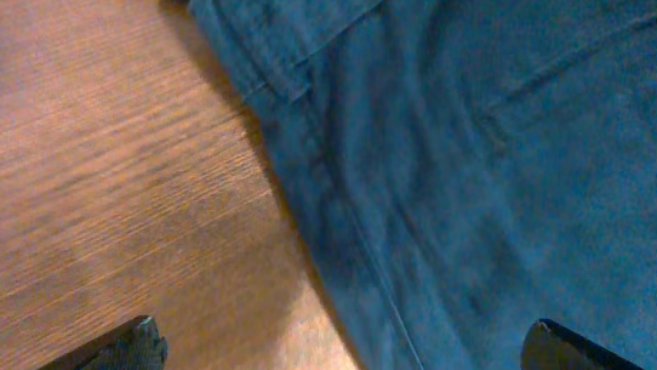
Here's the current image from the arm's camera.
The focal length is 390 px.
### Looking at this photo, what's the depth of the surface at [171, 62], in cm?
About 17.6 centimeters

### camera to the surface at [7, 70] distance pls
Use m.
About 0.161 meters

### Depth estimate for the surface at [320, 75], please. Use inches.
About 5.7 inches

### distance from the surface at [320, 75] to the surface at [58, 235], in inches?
About 4.4 inches

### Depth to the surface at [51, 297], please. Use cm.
About 13.9 centimeters

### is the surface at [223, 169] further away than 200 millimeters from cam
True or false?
False

